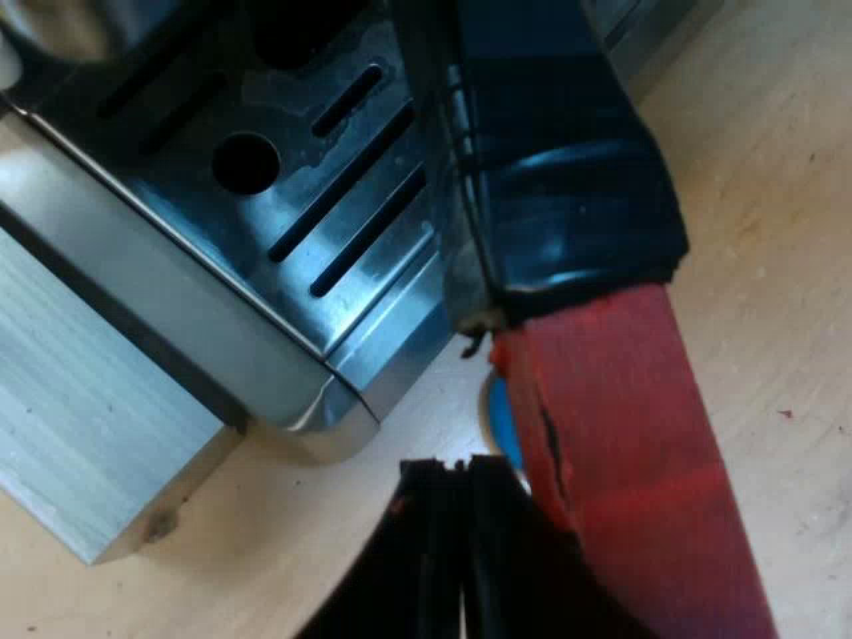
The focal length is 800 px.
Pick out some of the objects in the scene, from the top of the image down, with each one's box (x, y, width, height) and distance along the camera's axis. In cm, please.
- silver wooden block: [0, 229, 238, 334], 21.9 cm
- blue round object: [487, 378, 36, 92], 27.5 cm

